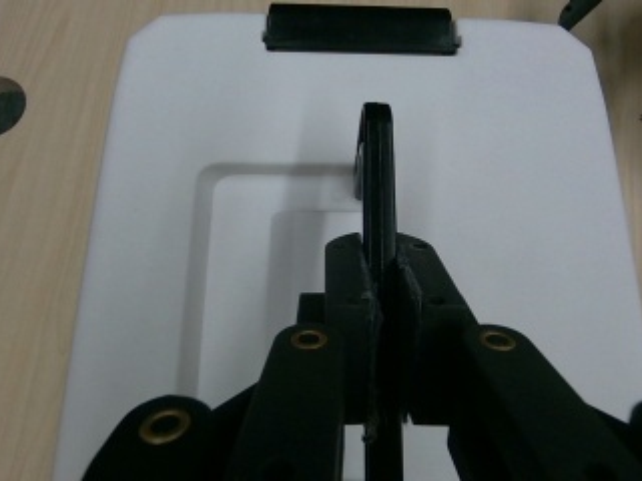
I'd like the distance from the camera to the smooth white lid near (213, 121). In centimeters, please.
Looks like 14.5 cm.

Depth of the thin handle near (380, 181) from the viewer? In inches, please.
I'd say 4.1 in.

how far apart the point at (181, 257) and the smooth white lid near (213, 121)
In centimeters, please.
roughly 4.9 cm

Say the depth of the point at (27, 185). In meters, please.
Around 0.301 m.

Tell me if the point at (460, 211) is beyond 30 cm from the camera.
no

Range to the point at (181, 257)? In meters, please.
The point at (181, 257) sits about 0.127 m away.

